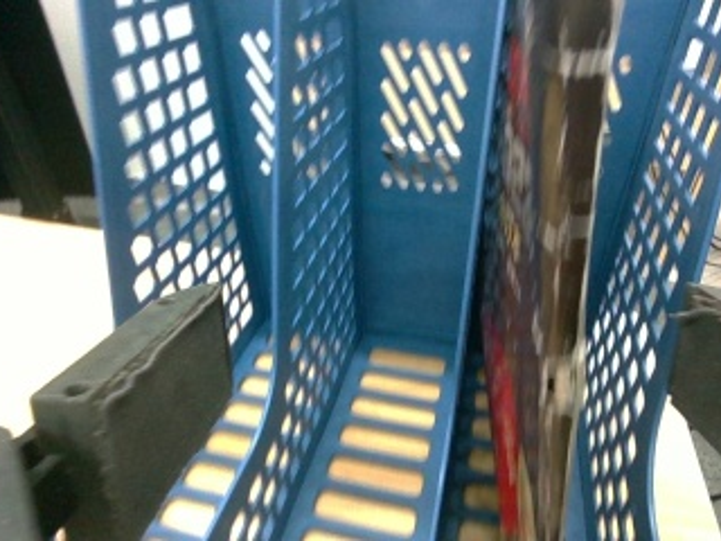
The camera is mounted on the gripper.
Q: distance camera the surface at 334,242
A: I'd estimate 11.4 inches.
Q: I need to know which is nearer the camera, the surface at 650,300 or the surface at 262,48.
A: The closer one is the surface at 650,300.
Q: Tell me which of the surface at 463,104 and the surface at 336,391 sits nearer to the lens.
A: The surface at 463,104, I think.
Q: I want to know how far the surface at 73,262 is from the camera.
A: It's roughly 19.6 inches from the lens.
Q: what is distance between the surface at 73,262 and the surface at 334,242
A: approx 13.2 inches
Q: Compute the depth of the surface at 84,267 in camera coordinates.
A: 19.3 inches from the camera.
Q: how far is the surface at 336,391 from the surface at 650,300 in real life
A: About 8.0 inches, straight-line.
